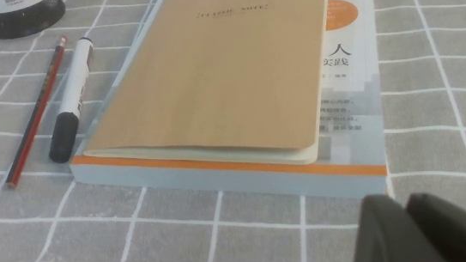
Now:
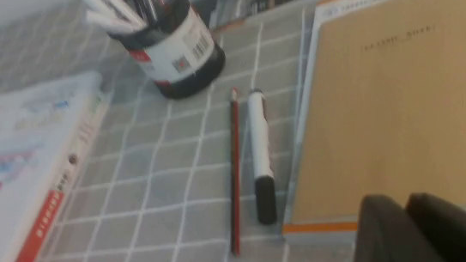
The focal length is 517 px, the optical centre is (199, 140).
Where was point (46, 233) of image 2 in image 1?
out of view
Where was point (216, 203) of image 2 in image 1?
[6, 136]
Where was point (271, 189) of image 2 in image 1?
[73, 128]
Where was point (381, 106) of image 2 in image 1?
[203, 63]
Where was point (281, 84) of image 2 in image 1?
[114, 41]
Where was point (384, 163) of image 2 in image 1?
[192, 109]
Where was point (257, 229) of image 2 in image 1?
[46, 167]
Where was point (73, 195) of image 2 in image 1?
out of view
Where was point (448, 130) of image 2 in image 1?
[259, 88]
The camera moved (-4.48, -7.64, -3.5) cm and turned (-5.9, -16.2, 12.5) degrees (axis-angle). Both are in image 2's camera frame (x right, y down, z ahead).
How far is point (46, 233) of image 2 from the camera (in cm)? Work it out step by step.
In image 1: out of view, so can't triangulate
Depth ≈ 51.8 cm
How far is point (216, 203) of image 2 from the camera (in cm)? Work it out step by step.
In image 1: (6, 136)
Lens distortion: small
Corrected for the turn = (6, 136) rotated by (5.9, 16.2, -12.5) degrees = (157, 109)
Disparity in y = 109 - 203 = -94 px
Pixels from centre = 109 - 140 = -31 px
Depth = (focal length × move down - pixels from centre × move ahead) / disparity = (517 × (-7.64) - (-31) × (-3.5)) / (-94) = (-3949.88 - 108.5) / (-94) = -4058.38 / (-94) = 43.2 cm
